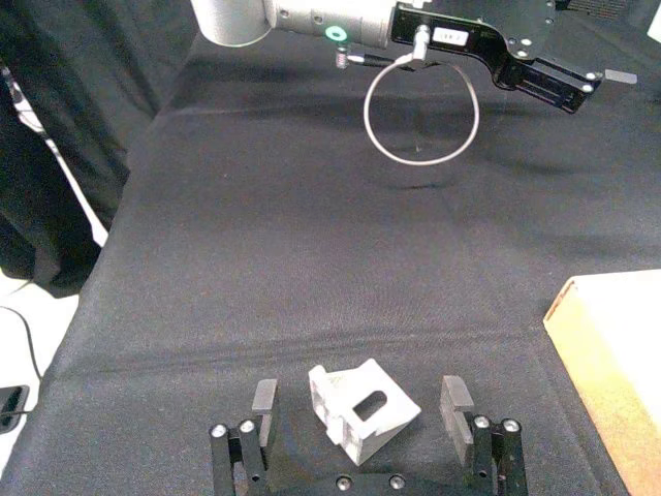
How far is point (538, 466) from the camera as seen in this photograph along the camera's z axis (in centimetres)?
18.3

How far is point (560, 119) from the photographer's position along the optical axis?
383 millimetres

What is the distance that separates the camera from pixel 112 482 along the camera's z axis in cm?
18.1

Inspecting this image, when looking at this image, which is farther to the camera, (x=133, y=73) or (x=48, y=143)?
(x=48, y=143)

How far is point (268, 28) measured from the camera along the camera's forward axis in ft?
0.930

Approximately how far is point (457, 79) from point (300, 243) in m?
0.283

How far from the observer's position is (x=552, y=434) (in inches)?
7.54

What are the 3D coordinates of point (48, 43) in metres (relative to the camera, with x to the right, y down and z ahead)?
(-0.520, -0.379, 0.745)

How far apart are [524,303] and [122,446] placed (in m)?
0.229

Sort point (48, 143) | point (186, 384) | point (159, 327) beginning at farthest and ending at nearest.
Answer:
point (48, 143), point (159, 327), point (186, 384)

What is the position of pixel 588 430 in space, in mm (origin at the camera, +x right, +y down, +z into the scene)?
(123, 87, 192)

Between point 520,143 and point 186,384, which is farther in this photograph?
point 520,143

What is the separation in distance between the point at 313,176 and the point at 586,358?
218mm

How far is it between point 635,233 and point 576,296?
0.418ft

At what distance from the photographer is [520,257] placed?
267 mm

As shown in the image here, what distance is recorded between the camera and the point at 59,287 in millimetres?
1022

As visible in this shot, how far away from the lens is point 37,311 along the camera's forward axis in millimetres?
1065

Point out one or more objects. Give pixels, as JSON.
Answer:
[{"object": "angle iron", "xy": [364, 409]}]
